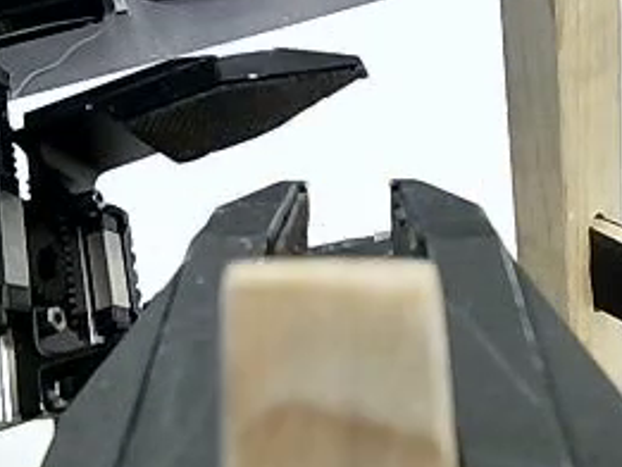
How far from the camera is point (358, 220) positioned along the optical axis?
453 mm

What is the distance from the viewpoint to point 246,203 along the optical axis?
0.095 meters

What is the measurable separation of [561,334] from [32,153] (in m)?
0.174

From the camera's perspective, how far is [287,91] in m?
0.207

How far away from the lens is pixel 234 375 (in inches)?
2.47

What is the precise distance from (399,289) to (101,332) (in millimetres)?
163

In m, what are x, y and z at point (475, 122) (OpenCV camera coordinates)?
(0.122, -0.082, 0.526)

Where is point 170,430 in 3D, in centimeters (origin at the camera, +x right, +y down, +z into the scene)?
(-1.2, 1.7, 6.7)

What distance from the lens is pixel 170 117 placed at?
198 mm

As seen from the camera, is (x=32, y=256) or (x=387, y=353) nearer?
(x=387, y=353)

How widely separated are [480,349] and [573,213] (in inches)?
5.67

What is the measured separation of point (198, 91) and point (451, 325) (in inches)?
5.64

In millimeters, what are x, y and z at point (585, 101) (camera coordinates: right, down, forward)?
(75, -36, 190)

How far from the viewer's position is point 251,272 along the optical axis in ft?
0.214

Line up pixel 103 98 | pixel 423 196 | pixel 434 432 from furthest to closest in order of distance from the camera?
pixel 103 98
pixel 423 196
pixel 434 432

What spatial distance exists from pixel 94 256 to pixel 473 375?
173 mm

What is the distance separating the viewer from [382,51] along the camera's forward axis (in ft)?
2.062

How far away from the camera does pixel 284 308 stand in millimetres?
63

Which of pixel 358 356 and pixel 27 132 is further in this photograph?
pixel 27 132

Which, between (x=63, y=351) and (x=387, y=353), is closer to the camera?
(x=387, y=353)

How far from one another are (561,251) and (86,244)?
13.8 cm

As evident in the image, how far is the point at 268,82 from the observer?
0.668ft

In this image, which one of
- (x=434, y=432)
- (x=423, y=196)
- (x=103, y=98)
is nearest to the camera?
(x=434, y=432)
